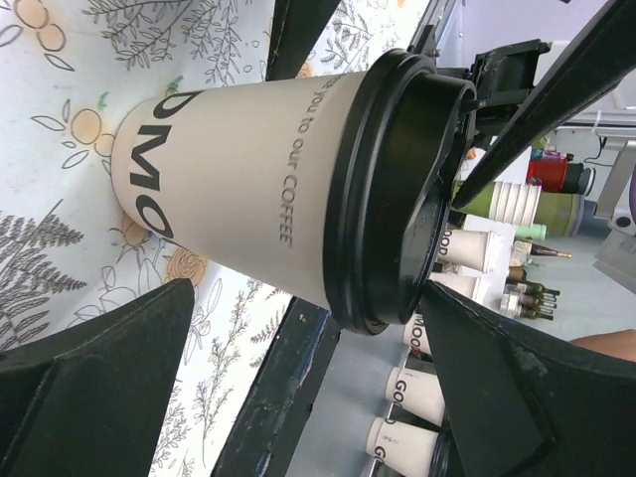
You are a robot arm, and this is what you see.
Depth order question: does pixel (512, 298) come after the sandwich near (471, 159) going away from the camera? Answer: I can't see the sandwich here.
How much distance lies between the takeout coffee near (249, 179) and pixel (523, 274), point to point, in meters? Answer: 2.75 m
What's the as-the-crow-flies distance from pixel (296, 94) to pixel (561, 156), in meters? Answer: 3.26 m
Pixel (548, 267) farther than pixel (72, 405) by, in meters? Answer: 2.50 m
